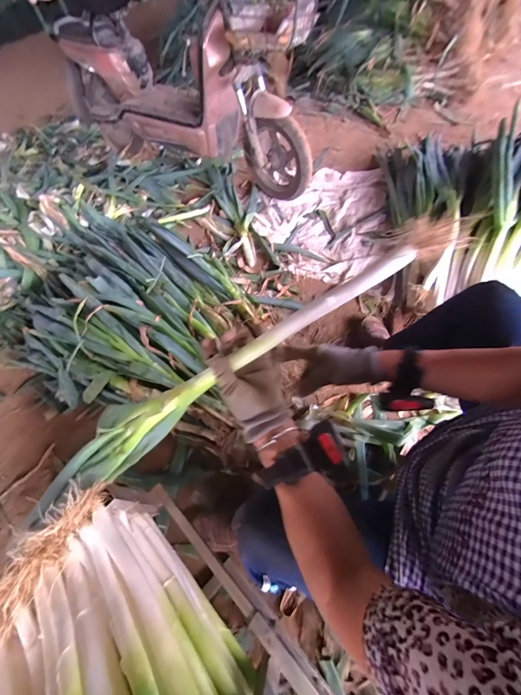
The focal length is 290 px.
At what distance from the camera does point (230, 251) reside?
4.007ft

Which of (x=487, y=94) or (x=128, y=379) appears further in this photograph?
(x=487, y=94)

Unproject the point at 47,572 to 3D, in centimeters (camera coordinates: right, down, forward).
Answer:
(-32.8, 34.6, 44.5)

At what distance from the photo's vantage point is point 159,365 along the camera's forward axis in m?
0.809

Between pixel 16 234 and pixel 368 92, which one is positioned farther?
pixel 368 92

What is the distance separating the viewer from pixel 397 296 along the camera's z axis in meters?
0.966

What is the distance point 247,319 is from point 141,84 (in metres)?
1.281

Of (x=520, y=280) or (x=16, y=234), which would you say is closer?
(x=520, y=280)

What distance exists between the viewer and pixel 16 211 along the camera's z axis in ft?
3.976

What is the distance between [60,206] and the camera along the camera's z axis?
50.37 inches

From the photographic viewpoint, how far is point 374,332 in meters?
0.916

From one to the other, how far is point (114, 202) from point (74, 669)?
1.554m

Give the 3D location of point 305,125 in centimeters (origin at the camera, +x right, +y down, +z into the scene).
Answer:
(26.5, -130.3, 169.9)

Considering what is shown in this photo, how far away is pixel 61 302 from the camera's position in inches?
37.62

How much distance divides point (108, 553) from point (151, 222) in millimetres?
1212

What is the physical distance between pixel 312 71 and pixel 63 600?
261.5cm

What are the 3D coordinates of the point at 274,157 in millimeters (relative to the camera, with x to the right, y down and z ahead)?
(60, -797, 1211)

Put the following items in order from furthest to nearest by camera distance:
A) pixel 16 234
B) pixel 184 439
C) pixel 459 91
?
pixel 459 91 > pixel 16 234 > pixel 184 439

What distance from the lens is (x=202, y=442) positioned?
80.3 cm

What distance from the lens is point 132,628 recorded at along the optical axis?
0.382 meters

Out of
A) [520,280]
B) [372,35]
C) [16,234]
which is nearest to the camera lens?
[520,280]

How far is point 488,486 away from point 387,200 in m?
1.327

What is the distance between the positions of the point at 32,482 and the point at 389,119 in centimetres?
227.4
